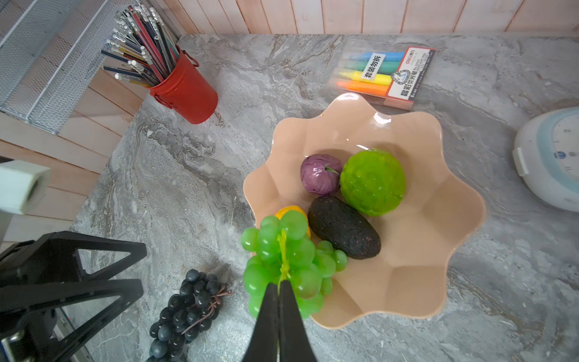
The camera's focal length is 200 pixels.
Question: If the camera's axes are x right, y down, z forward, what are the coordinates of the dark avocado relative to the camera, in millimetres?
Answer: 73, 51, 233

